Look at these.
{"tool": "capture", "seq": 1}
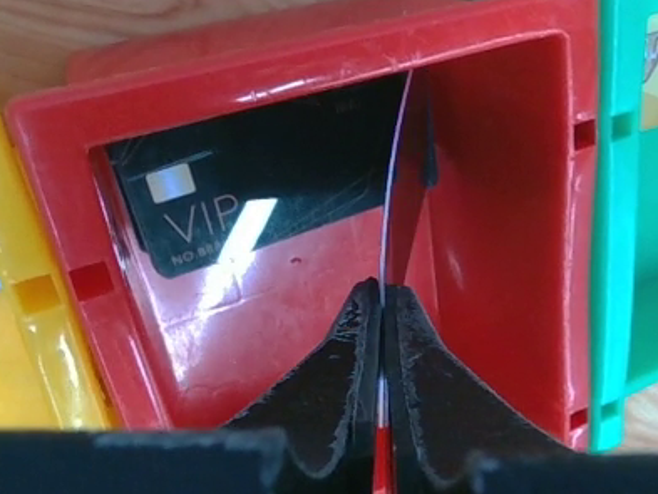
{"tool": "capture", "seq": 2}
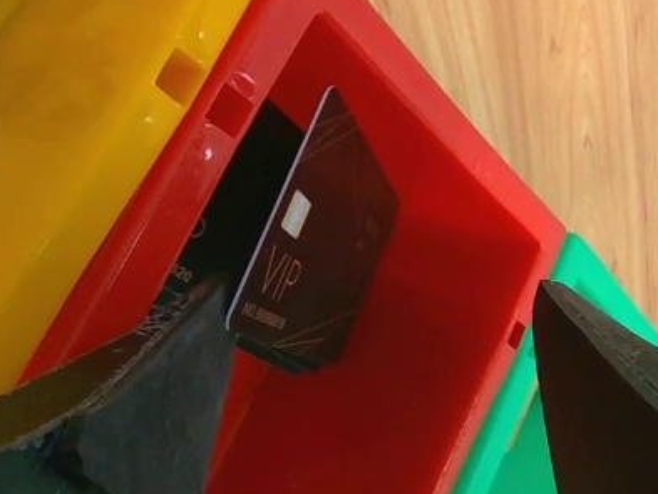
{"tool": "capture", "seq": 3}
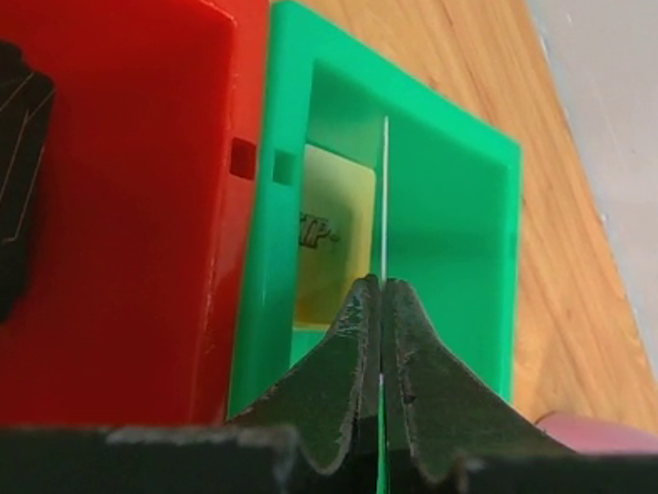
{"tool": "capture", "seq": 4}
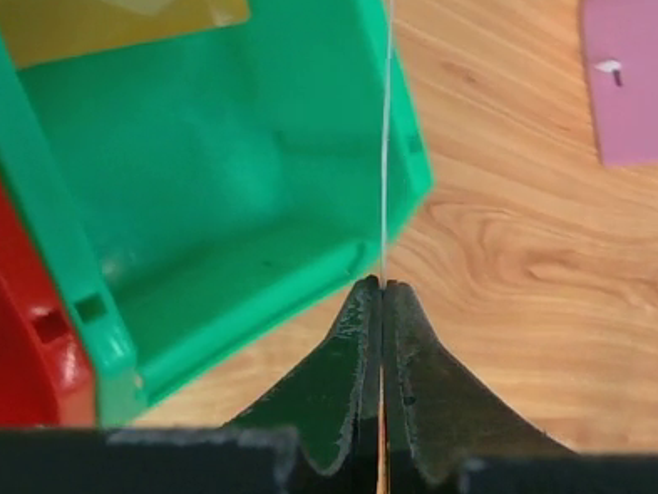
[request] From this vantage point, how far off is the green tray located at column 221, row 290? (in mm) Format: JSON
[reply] {"result_mm": 254}
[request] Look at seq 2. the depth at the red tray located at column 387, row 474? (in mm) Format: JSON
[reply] {"result_mm": 196}
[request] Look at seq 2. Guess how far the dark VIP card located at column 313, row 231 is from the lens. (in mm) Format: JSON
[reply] {"result_mm": 186}
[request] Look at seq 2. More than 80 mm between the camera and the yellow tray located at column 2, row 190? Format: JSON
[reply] {"result": true}
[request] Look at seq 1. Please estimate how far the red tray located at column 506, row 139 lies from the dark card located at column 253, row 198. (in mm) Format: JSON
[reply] {"result_mm": 70}
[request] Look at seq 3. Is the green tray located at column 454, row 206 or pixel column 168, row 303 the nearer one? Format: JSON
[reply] {"result": "pixel column 168, row 303"}
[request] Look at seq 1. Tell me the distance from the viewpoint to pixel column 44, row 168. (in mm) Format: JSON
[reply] {"result_mm": 127}
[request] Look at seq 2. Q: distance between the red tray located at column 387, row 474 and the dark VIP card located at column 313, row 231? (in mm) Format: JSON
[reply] {"result_mm": 68}
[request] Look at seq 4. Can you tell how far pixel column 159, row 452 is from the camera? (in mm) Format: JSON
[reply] {"result_mm": 35}
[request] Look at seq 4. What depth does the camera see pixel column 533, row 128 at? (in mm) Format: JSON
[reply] {"result_mm": 386}
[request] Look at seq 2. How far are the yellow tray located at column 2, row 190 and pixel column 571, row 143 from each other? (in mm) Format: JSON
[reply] {"result_mm": 279}
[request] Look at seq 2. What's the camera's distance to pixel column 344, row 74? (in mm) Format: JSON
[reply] {"result_mm": 148}
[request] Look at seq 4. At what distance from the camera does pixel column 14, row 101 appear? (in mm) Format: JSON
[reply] {"result_mm": 166}
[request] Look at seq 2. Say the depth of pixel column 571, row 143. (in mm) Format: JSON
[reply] {"result_mm": 341}
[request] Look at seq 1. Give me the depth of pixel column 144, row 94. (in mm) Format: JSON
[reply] {"result_mm": 127}
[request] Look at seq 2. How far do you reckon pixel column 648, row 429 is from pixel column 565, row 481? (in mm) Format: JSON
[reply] {"result_mm": 42}
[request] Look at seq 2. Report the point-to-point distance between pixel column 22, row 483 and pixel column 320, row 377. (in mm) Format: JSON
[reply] {"result_mm": 161}
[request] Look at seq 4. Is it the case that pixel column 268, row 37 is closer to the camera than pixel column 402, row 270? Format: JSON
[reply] {"result": true}
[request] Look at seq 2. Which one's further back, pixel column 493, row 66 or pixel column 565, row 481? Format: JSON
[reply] {"result": "pixel column 493, row 66"}
